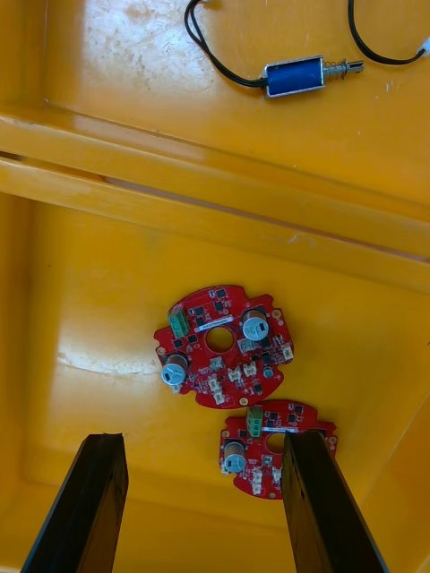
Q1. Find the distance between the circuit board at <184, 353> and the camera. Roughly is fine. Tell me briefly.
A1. The z-distance from the camera to the circuit board at <184, 353> is 25 centimetres.

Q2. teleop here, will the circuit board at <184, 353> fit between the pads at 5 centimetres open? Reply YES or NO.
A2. NO

